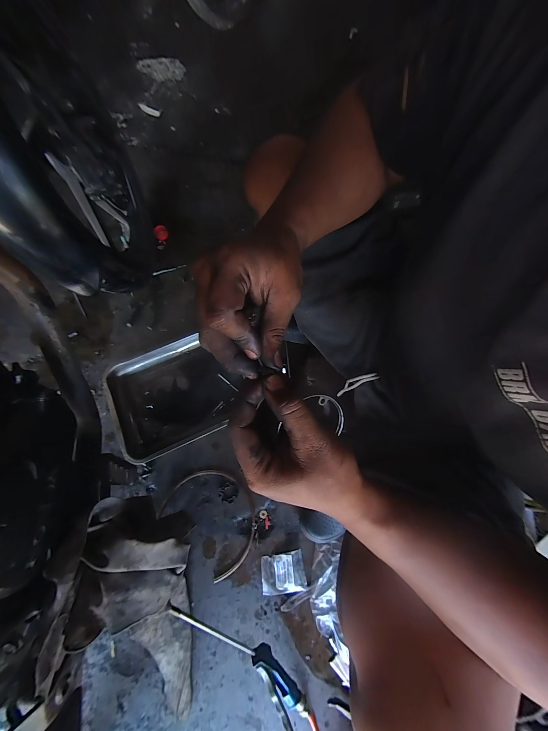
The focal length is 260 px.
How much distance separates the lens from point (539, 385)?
0.157 meters

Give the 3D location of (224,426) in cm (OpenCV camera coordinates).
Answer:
(-11.8, 14.5, 60.7)

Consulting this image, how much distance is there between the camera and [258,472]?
17.9 cm

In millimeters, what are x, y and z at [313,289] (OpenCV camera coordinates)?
(61, -117, 394)

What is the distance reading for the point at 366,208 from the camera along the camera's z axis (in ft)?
0.987

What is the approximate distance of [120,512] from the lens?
31.0cm

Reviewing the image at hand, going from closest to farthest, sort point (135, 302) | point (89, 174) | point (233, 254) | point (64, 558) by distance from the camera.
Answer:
point (233, 254) < point (64, 558) < point (89, 174) < point (135, 302)

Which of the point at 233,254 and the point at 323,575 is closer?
the point at 233,254

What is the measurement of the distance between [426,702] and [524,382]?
244 mm

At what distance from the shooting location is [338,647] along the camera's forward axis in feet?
1.619

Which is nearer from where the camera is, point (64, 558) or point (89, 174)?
point (64, 558)

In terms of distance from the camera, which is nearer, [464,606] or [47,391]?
[464,606]

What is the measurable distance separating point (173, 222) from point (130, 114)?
1.713ft

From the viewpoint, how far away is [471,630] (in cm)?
18.5

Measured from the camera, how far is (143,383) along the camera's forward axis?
2.143 ft

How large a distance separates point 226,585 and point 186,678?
153 millimetres

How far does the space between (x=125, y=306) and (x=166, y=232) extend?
0.261m

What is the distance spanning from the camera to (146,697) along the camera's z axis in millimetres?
496

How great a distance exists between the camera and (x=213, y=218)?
0.828 m

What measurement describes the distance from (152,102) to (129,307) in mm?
835

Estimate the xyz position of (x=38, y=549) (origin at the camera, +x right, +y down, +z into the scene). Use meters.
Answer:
(-0.231, 0.180, 0.251)

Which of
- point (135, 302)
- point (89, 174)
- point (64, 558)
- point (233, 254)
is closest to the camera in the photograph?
point (233, 254)

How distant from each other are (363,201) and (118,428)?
0.659 metres
